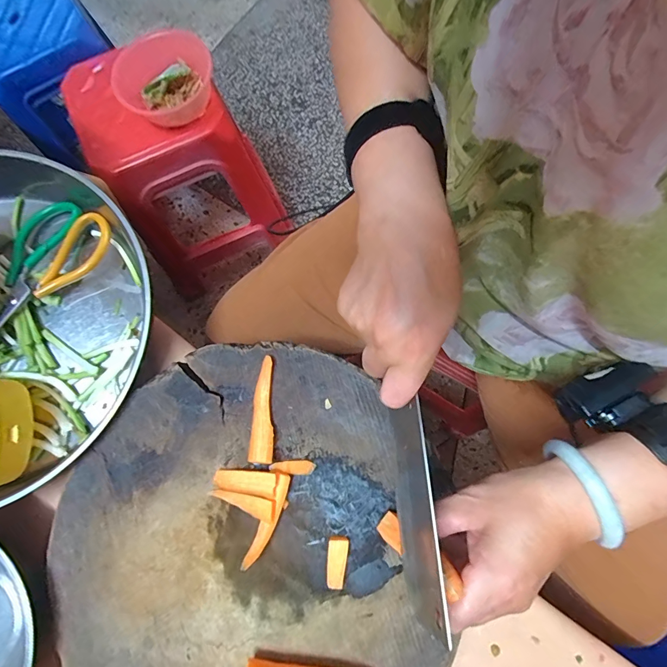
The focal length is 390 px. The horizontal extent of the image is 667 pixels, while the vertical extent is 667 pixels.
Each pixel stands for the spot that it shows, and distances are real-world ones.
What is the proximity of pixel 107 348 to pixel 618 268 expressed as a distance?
448 millimetres

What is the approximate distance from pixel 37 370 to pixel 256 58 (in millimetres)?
1523

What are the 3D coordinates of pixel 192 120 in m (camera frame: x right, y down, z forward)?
(-0.273, -0.411, 0.746)

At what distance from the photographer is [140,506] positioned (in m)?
0.348

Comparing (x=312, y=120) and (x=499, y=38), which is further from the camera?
(x=312, y=120)

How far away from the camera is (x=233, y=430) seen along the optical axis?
1.189 feet

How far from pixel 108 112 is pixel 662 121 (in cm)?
91.7

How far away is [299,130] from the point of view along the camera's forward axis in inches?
53.98

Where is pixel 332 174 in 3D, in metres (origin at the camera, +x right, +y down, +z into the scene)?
(-0.003, -0.536, 1.302)

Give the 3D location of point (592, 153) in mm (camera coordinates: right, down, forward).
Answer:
(121, -83, 179)

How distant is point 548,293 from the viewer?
0.880 ft

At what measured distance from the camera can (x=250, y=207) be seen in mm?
992

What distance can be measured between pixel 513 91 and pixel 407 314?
12.6cm

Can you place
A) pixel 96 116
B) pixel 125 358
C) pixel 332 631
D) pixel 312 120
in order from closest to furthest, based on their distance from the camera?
pixel 332 631 < pixel 125 358 < pixel 96 116 < pixel 312 120

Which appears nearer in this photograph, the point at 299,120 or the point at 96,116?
the point at 96,116

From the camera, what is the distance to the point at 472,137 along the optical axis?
21.0 cm

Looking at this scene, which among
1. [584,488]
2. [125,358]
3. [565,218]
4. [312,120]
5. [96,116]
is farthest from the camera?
[312,120]

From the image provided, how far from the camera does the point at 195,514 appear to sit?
13.66 inches

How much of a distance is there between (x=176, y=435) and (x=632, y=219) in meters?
0.371

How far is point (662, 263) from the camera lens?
18.6 cm

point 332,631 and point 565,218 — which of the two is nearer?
point 565,218

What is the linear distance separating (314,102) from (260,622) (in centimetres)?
151.3

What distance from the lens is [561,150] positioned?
0.674 ft
